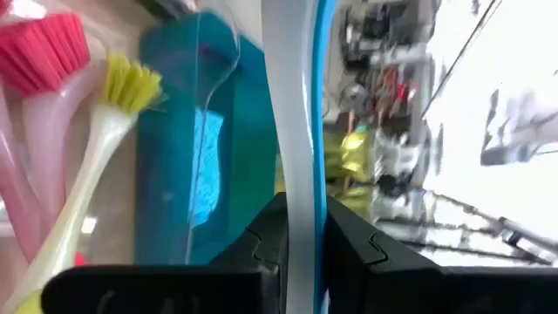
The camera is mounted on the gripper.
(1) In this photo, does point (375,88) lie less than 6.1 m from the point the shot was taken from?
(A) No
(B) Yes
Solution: B
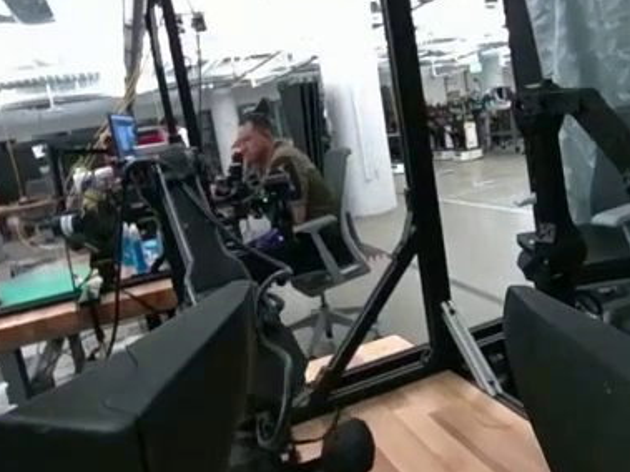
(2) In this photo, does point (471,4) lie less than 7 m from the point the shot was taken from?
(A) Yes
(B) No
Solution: A
